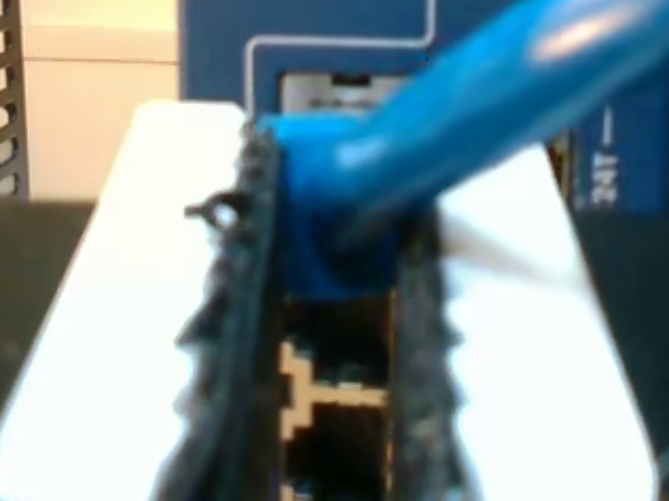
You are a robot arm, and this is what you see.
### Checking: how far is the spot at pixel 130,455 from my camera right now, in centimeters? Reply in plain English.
Seen from the camera, the spot at pixel 130,455 lies at a depth of 6.8 cm.

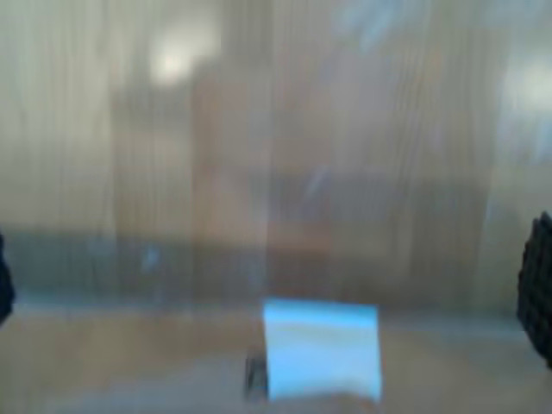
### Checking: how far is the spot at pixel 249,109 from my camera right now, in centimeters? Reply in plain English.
Seen from the camera, the spot at pixel 249,109 lies at a depth of 37.4 cm.

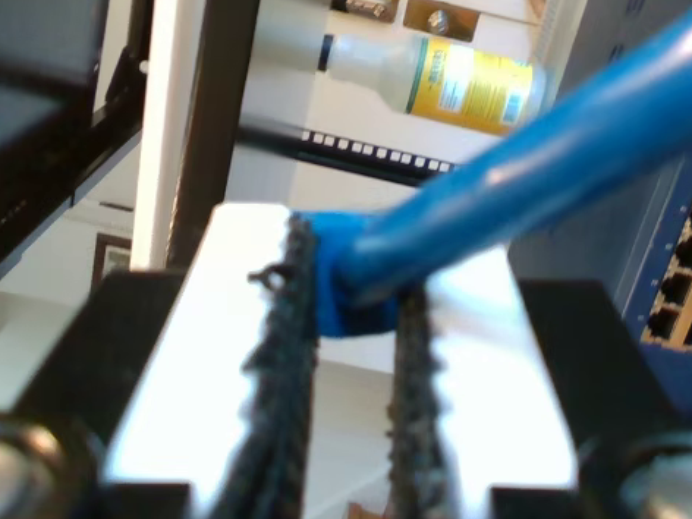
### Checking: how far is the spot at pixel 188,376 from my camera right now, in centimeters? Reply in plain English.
Seen from the camera, the spot at pixel 188,376 lies at a depth of 7.6 cm.

